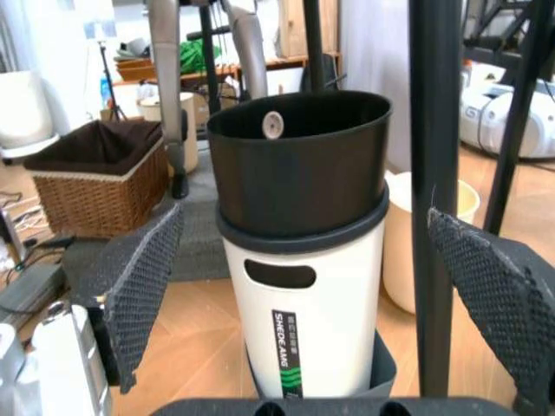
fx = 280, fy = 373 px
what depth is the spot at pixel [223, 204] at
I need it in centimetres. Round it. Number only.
33
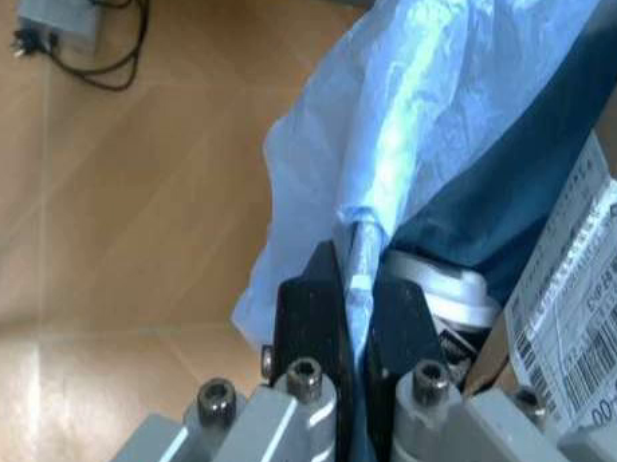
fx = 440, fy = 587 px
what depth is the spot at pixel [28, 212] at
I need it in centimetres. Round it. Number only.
78
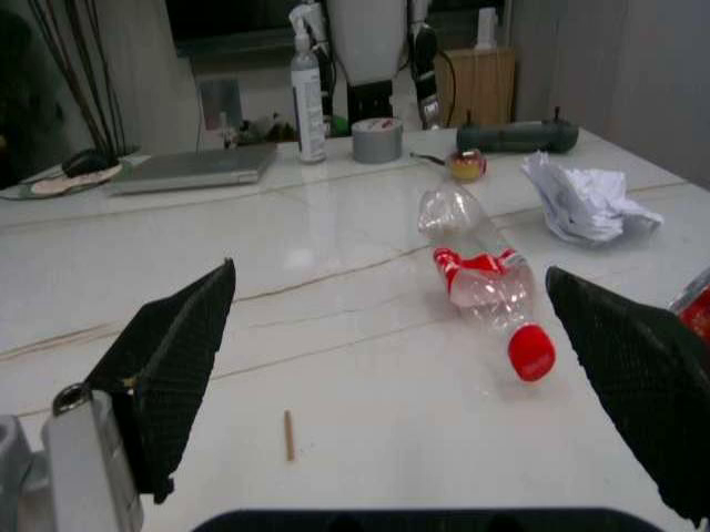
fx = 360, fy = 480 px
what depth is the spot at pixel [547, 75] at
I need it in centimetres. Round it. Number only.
174
